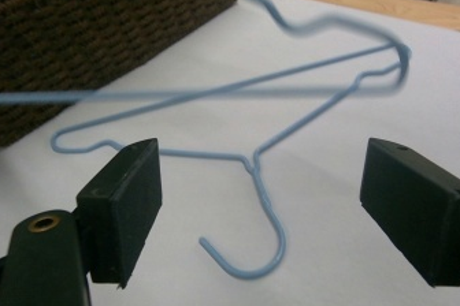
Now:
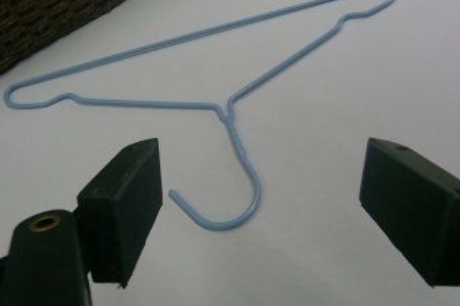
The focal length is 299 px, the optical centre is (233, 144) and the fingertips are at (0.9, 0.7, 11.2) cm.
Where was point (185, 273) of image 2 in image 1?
out of view
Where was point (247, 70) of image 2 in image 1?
[271, 123]
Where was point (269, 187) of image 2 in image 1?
[293, 239]
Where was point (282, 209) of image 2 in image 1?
[306, 261]
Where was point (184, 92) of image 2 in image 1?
[213, 142]
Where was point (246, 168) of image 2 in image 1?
[271, 219]
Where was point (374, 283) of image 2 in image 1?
out of view
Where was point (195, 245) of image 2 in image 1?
[223, 292]
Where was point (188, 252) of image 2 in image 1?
[216, 298]
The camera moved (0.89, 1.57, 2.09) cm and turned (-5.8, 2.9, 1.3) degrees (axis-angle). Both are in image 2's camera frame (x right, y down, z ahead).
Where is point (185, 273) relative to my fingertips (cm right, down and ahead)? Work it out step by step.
Match in image 1: out of view, so can't triangulate
Estimated depth ≈ 17.1 cm
Right of the camera = (x − centre x) × depth ÷ focal length = (185 − 233) × 17.1 ÷ 299 = -2.7 cm
Down from the camera = (y − centre y) × depth ÷ focal length = (273 − 144) × 17.1 ÷ 299 = 7.4 cm
Offset = (right, down, depth) − fingertips = (-2.7, 7.4, 17.1) − (0.9, 0.7, 11.2) = (-3.6, 6.7, 5.9) cm
Would the fingertips close on that exact spot? no
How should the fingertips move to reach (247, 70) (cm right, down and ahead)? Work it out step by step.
Match in image 1: (271, 123)
Lens distortion: small
With the camera's turn undone = (271, 123) rotated by (5.8, -2.9, -1.3) degrees = (255, 92)
Parallax in y = 92 − 70 = 22 px
Pixels from centre = 92 − 144 = -52 px
Depth = (focal length × move down − pixels from centre × move ahead) ÷ parallax = (299 × 1.57 − (-52) × 2.09) ÷ 22 = (469.43 − (-108.68)) ÷ 22 = 578.11 ÷ 22 = 26.3 cm
Right of the camera = (x − centre x) × depth ÷ focal length = (247 − 233) × 26.3 ÷ 299 = 1.2 cm
Down from the camera = (y − centre y) × depth ÷ focal length = (70 − 144) × 26.3 ÷ 299 = -6.5 cm
Offset = (right, down, depth) − fingertips = (1.2, -6.5, 26.3) − (0.9, 0.7, 11.2) = (0.3, -7.2, 15.1) cm
Would the fingertips close on that exact spot? no
